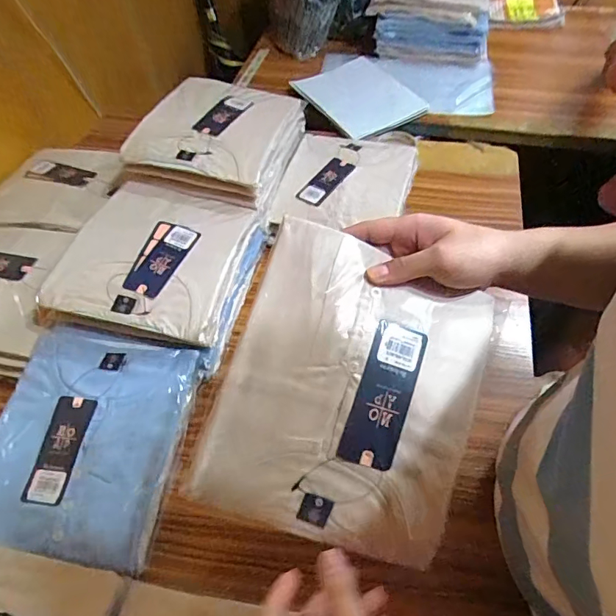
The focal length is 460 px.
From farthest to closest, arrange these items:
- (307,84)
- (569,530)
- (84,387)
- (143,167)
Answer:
(307,84) > (143,167) > (84,387) > (569,530)

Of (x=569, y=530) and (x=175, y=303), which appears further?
(x=175, y=303)

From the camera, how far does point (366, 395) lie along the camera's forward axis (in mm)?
374

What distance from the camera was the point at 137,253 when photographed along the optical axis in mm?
620

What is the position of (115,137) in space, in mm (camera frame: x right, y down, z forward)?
(-407, -362, 1034)

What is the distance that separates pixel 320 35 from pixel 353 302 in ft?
3.365

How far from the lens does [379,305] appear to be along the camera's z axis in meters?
0.393

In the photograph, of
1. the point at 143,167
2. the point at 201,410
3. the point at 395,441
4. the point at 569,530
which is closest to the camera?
the point at 569,530

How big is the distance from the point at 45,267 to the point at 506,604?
0.729 meters

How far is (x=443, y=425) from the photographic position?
380 mm

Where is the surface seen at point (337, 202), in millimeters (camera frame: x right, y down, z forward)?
(50, -170, 756)

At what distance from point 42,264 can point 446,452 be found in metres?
0.612

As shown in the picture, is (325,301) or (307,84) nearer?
(325,301)

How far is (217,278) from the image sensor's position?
24.37 inches

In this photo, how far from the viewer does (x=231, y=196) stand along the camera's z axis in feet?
2.287

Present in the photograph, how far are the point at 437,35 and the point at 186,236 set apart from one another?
813 millimetres

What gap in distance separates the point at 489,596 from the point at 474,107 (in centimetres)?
94.7

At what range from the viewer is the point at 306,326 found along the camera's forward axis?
1.264 feet

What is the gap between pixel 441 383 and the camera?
1.260 ft

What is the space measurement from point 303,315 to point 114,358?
31.9 centimetres

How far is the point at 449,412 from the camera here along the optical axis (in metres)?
0.382

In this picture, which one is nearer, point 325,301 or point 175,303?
point 325,301

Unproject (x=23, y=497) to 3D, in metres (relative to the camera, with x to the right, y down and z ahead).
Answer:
(-0.305, 0.204, 0.505)
